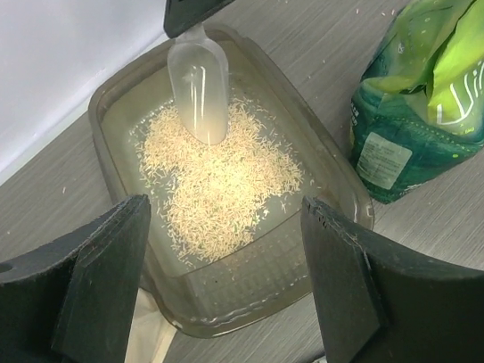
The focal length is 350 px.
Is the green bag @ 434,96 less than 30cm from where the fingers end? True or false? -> true
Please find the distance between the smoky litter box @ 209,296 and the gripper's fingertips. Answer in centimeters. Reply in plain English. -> 24.3cm.
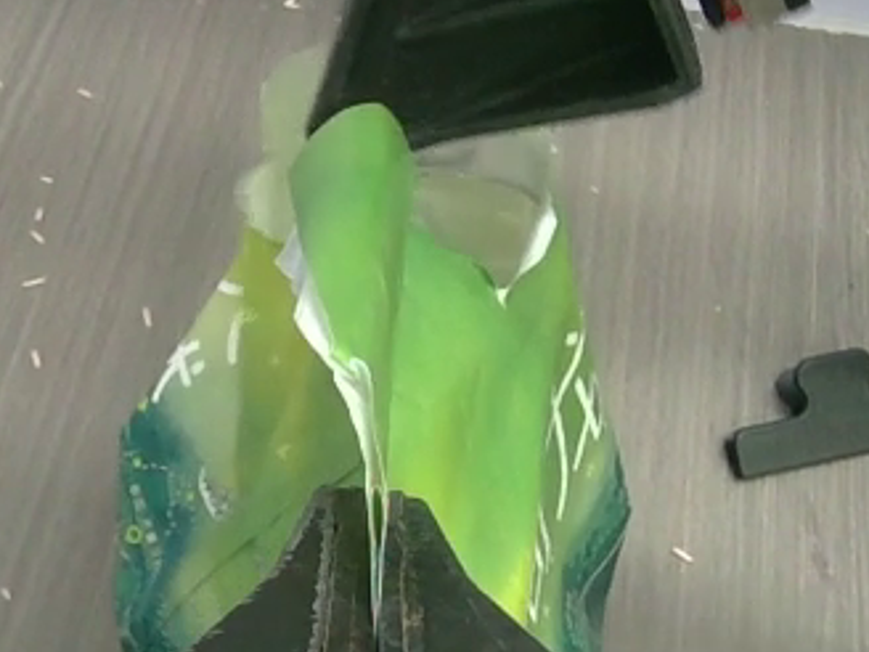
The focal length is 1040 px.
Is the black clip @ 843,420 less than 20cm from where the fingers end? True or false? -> false
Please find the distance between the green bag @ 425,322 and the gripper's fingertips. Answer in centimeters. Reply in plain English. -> 5.9cm.
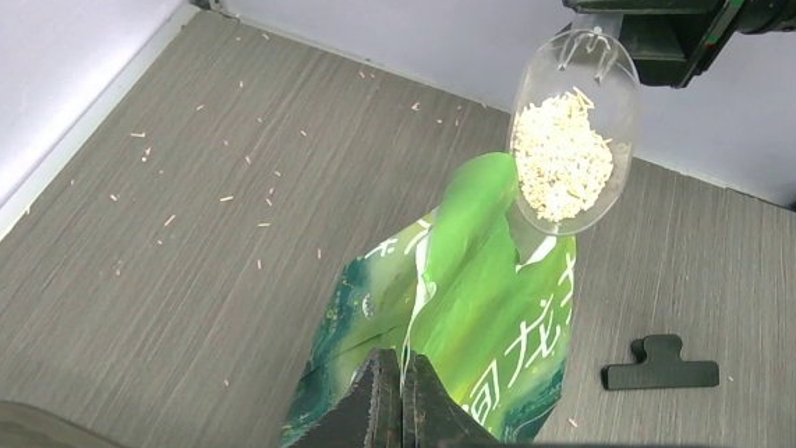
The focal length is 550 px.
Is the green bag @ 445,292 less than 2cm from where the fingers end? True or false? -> false
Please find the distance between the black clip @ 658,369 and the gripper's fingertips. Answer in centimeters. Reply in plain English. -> 37.2cm.
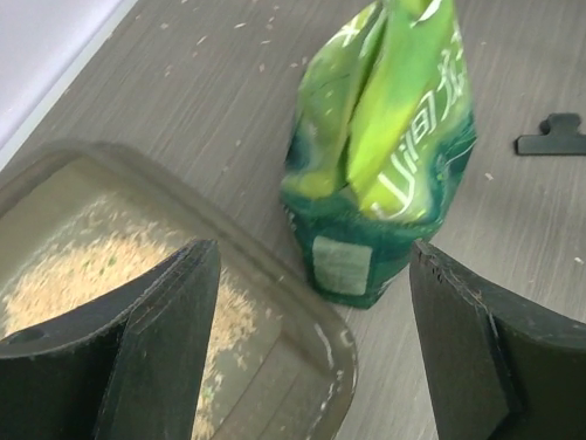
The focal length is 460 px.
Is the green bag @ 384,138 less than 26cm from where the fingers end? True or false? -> true
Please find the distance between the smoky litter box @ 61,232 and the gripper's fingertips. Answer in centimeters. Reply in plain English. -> 41.9cm.
